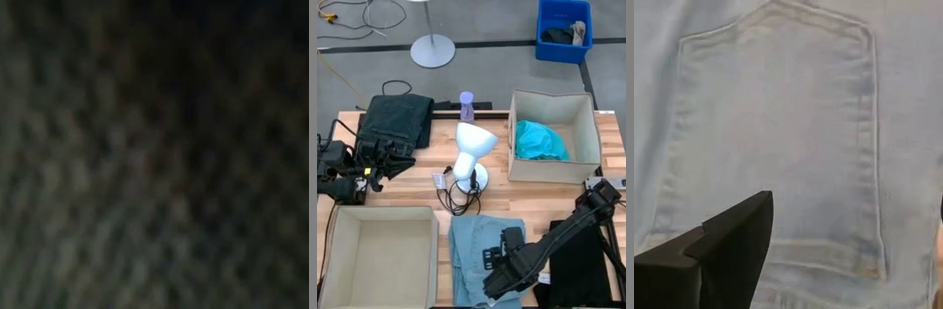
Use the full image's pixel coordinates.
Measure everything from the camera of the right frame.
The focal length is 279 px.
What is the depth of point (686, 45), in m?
0.204
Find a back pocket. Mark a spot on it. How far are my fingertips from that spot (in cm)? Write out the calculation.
Where the fingertips would meet: pixel (856, 202), depth ~ 10.9 cm
Back pocket: pixel (774, 112), depth ~ 20.7 cm
Forward = object depth - fingertip depth = 20.7 - 10.9 = 9.8 cm
Right of the fingertips ~ -5.2 cm
Down from the fingertips ~ -5.1 cm
Straight-line distance = sqrt(forward**2 + right**2 + down**2) = sqrt(9.8**2 + (-5.2)**2 + (-5.1)**2) = 12.2 cm
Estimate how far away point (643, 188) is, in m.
0.211
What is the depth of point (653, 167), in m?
0.210
